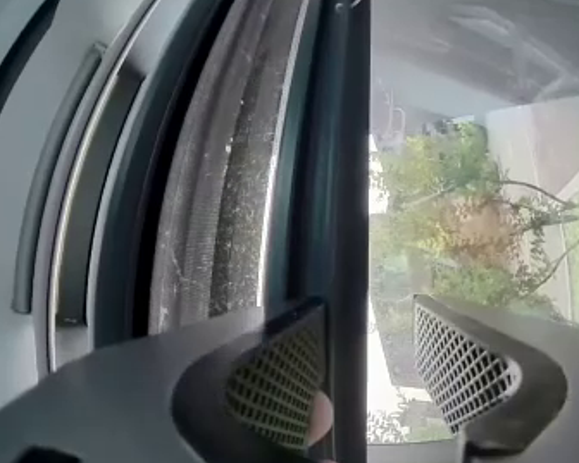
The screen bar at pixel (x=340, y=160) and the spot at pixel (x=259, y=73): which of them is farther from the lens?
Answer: spot at pixel (x=259, y=73)
